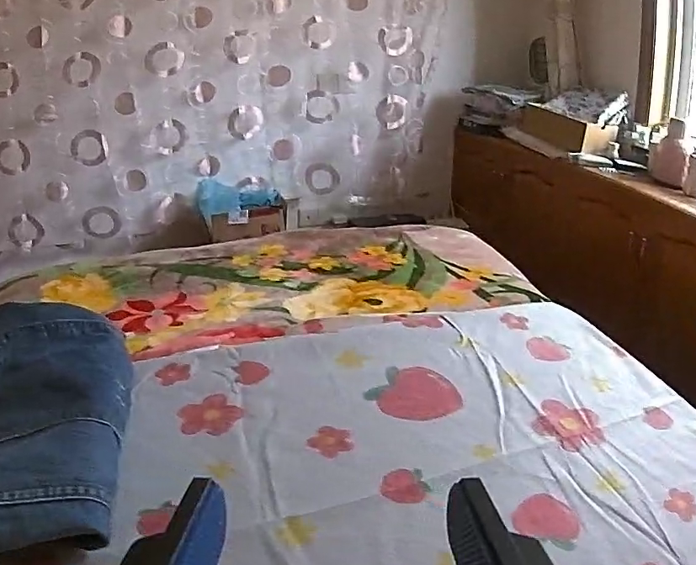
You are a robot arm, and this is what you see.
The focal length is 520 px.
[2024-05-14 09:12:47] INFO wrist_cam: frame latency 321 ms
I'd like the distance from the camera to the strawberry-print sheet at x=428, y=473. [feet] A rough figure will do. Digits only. 1
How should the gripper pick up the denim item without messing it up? Grip all layers, lift gently
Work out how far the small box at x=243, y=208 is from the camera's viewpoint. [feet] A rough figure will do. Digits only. 6
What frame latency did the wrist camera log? 321 ms
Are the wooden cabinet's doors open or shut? The cabinet doors look shut.
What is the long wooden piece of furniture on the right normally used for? Storing household things
